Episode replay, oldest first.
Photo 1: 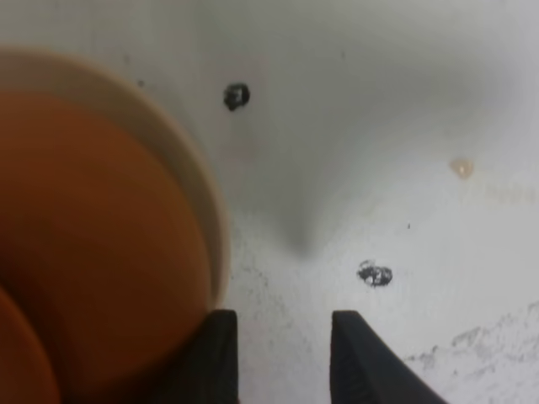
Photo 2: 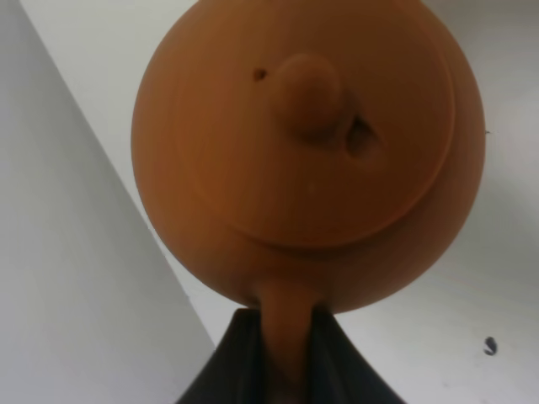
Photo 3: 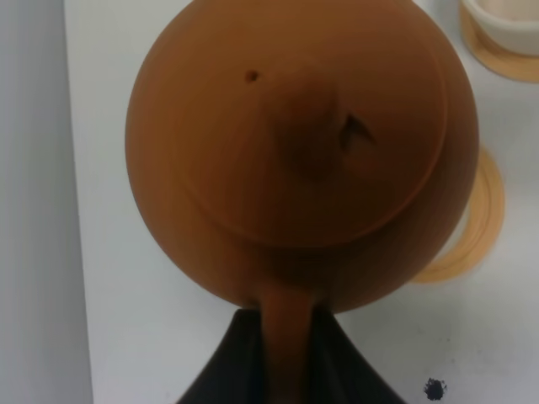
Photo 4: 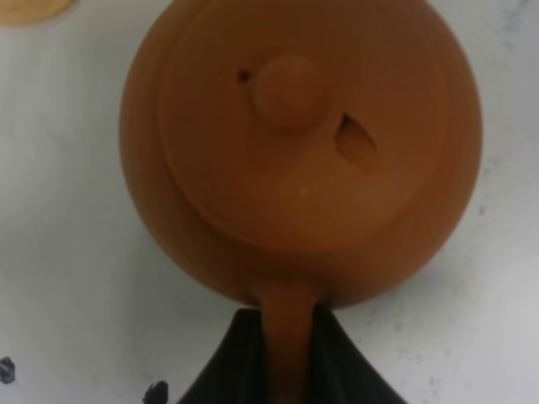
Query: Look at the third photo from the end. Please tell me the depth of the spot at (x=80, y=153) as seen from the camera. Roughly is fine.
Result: 45 centimetres.
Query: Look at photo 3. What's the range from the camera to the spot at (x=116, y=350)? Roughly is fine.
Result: 44 centimetres.
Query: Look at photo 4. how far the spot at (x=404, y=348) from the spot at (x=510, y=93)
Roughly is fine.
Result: 9 centimetres.
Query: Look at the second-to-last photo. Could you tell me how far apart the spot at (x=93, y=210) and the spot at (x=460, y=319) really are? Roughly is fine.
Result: 34 centimetres.
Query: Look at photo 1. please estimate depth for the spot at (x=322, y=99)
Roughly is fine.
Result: 15 centimetres.
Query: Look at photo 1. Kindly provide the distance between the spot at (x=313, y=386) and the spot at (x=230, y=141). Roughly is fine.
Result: 8 centimetres.
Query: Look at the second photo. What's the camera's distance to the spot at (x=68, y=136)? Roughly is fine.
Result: 44 centimetres.
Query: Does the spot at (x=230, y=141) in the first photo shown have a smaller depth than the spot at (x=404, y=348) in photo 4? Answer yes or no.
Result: Yes.
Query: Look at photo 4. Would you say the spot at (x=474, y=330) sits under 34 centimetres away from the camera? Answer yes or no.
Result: Yes.
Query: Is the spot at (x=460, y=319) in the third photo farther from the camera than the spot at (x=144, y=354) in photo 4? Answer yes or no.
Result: Yes.
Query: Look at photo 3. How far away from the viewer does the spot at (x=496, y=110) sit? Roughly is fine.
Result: 24 centimetres.
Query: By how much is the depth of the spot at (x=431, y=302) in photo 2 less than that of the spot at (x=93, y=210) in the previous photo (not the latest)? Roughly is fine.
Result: 23 centimetres.
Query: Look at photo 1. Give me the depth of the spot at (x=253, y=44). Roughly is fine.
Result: 14 centimetres.
